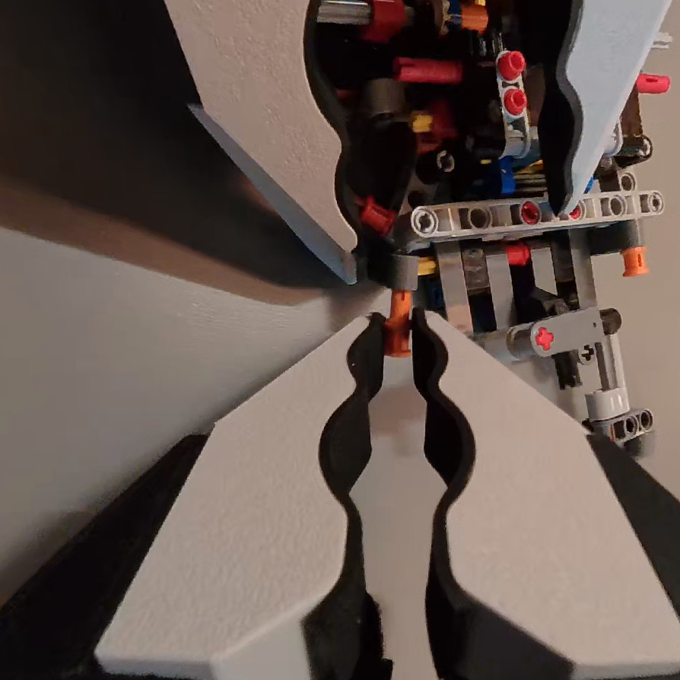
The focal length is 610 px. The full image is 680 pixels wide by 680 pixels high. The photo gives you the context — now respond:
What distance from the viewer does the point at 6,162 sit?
13.5 centimetres

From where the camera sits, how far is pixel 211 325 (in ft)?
0.49

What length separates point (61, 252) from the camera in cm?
13.8

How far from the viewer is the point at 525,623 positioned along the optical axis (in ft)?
0.21

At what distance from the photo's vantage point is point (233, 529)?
7.9cm

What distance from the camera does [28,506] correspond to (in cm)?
13.1

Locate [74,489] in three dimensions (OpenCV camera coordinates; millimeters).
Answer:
(-55, 33, 135)

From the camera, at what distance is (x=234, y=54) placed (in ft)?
0.33

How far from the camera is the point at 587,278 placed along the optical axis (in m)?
0.17

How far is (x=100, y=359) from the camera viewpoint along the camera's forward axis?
0.14 m
